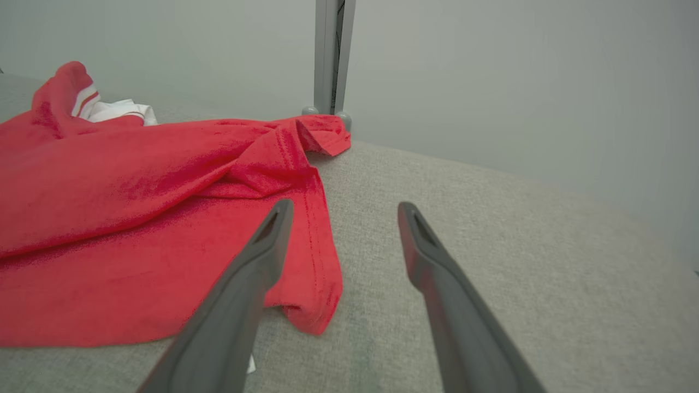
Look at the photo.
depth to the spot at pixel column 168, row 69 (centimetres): 57
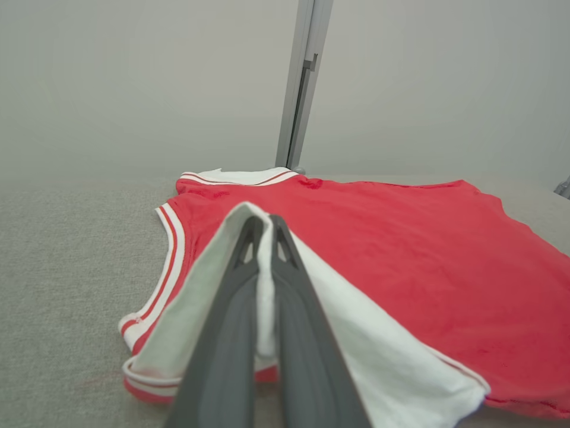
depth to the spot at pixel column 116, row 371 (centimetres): 16
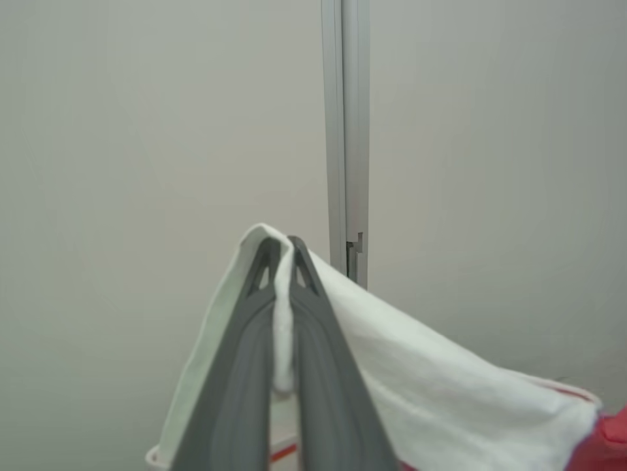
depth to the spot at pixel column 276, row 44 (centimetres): 39
